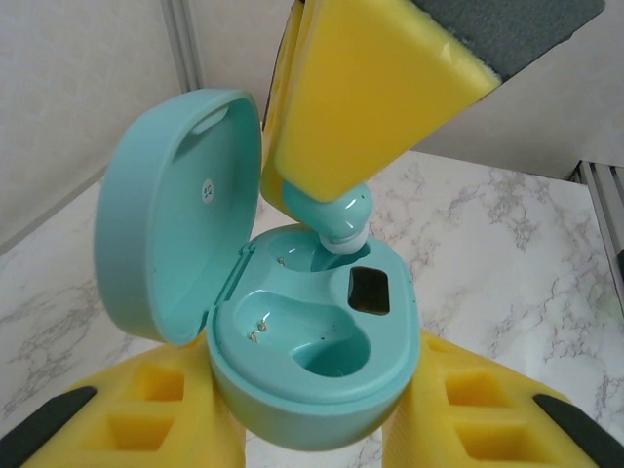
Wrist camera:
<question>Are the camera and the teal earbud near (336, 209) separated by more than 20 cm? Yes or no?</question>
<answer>no</answer>
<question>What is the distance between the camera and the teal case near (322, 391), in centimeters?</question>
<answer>about 5.6 cm</answer>
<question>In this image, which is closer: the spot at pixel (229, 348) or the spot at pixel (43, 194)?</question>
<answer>the spot at pixel (229, 348)</answer>
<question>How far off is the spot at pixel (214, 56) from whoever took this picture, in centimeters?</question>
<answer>about 74.3 cm</answer>
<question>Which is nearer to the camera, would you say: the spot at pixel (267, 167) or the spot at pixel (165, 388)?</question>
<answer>the spot at pixel (165, 388)</answer>
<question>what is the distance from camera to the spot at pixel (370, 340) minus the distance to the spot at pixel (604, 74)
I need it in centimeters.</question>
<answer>about -47.6 cm</answer>
